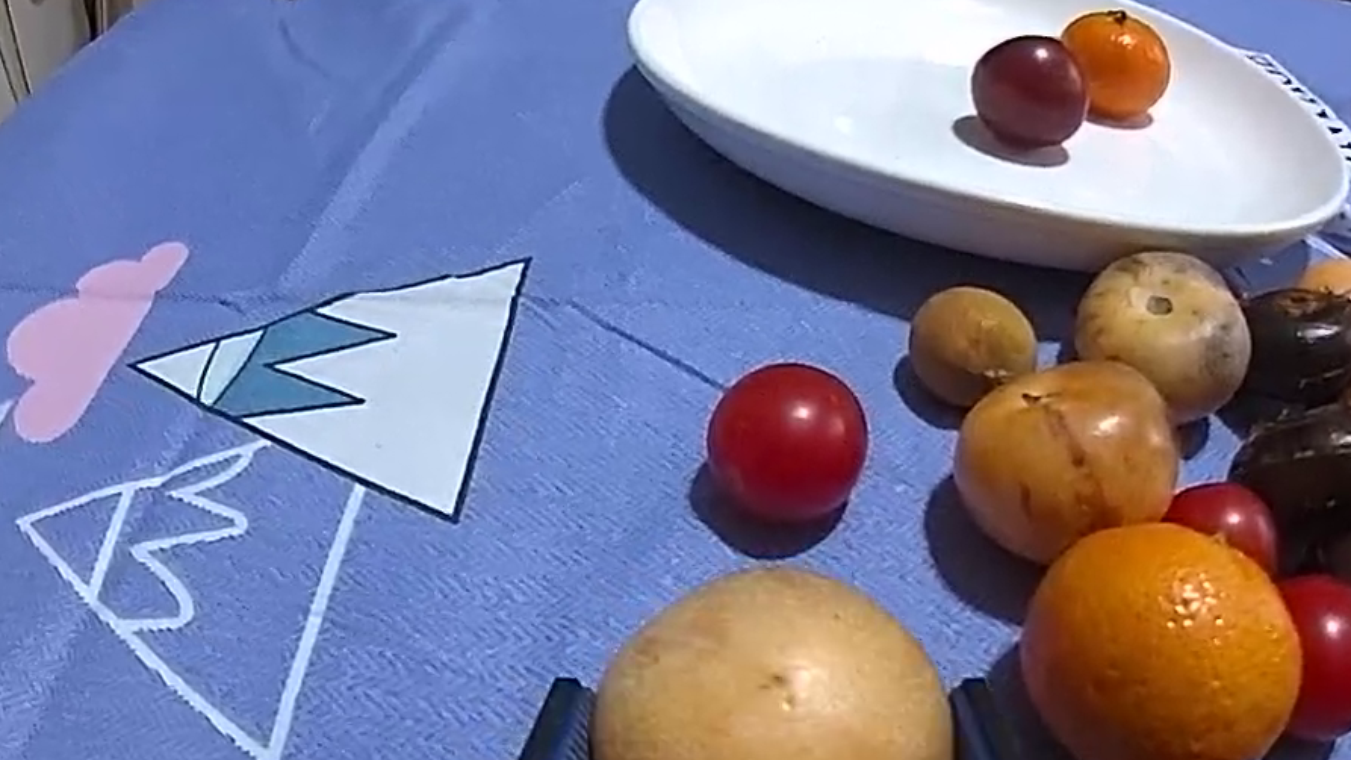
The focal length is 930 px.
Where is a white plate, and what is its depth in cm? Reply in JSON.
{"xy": [826, 68], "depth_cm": 32.7}
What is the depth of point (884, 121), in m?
0.30
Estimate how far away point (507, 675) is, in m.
0.15
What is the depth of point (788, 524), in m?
0.18
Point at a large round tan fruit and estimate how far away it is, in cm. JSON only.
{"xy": [776, 745], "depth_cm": 10.1}
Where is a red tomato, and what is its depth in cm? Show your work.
Location: (784, 438)
Edge pixels: (707, 442), (867, 442)
Span in the image = 867 - 707 = 160 px
True span ≈ 3.0 cm
Distance from the camera = focal length × true span / span in the image = 930 × 3.0 / 160 = 17.4 cm
